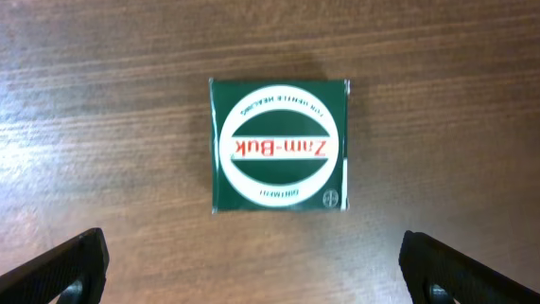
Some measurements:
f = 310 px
<question>Is the robot's tool lined up with the dark green Zam-Buk box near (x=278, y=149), allowing 0.02 m of error? Write 1 for yes and 0 for no.</question>
<answer>1</answer>
<question>Please estimate how far the dark green Zam-Buk box lies ahead of the gripper tips along its pointing axis. Measure in meters. Tell me briefly.</question>
<answer>About 0.056 m.</answer>
